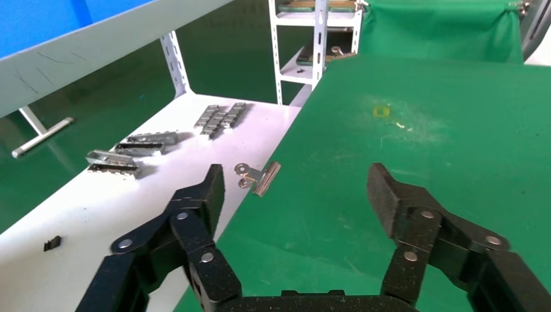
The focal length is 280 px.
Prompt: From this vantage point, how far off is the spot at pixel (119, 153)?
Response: 665 millimetres

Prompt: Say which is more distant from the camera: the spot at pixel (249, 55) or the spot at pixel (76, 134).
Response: the spot at pixel (249, 55)

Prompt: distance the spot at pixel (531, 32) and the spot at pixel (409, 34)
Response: 696 millimetres

